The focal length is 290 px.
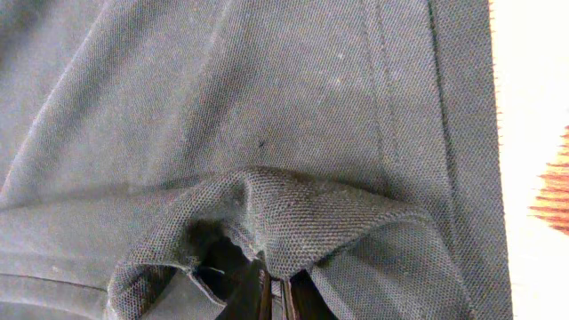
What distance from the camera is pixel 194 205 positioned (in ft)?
0.383

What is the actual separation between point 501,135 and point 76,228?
8.24 inches

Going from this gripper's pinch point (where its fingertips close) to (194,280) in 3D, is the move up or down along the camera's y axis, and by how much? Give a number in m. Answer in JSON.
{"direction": "down", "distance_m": 0.020}

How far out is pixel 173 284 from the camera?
14.2 cm

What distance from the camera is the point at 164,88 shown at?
0.133 m

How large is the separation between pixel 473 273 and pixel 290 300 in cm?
6.6

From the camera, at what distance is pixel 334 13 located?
4.02 inches

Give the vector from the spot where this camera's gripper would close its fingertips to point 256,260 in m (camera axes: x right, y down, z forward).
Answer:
(-0.007, -0.006, -0.012)

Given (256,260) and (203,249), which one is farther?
(203,249)

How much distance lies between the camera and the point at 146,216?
0.144m

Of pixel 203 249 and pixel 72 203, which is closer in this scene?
pixel 203 249

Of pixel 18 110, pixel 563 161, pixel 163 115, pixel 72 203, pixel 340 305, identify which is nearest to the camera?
pixel 563 161

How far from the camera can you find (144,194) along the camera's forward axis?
14.4 cm

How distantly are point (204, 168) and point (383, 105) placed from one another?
0.079m

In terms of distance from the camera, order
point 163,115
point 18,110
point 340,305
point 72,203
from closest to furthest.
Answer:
point 340,305
point 163,115
point 72,203
point 18,110

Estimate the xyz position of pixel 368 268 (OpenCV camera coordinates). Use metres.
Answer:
(0.031, 0.040, 0.104)

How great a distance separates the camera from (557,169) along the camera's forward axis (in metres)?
0.082

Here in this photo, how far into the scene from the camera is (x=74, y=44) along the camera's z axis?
156 millimetres

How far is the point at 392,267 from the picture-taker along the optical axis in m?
0.101

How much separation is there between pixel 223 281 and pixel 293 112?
0.079 meters

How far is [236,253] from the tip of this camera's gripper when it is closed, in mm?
33

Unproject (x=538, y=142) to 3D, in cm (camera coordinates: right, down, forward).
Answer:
(7.5, -0.5, 8.3)

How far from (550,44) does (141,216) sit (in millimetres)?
171

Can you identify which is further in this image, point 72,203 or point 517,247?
point 72,203

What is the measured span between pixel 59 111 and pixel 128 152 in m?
0.052

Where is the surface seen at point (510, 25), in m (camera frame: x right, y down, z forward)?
(0.067, -0.039, 0.083)

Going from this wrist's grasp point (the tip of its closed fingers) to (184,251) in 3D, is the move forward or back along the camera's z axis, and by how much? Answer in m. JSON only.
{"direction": "forward", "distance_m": 0.026}
